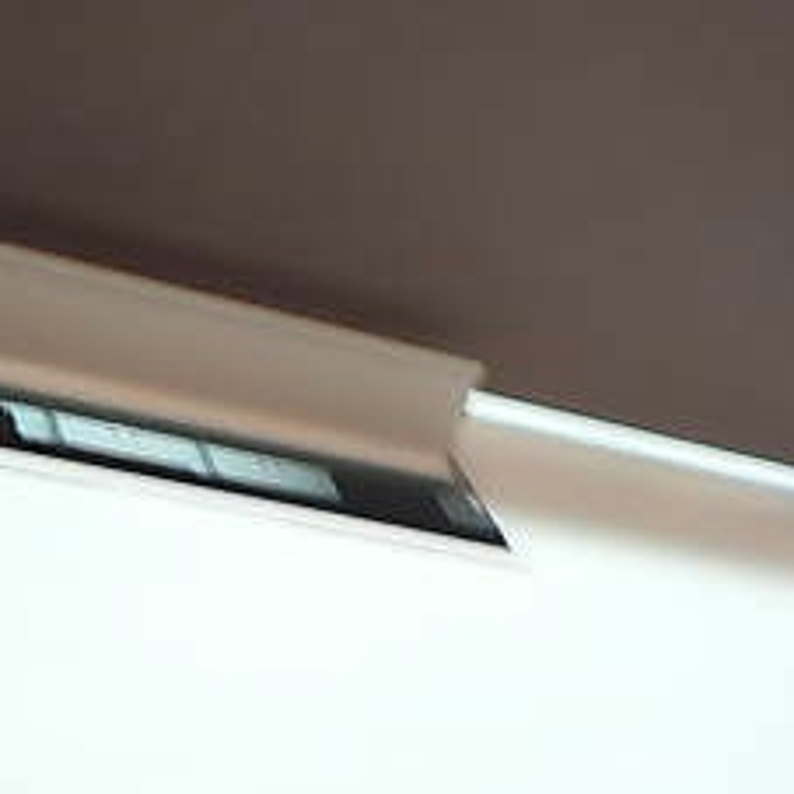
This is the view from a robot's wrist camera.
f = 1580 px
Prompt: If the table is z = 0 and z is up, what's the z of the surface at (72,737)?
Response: 0.0 cm

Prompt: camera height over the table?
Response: 35.0 cm

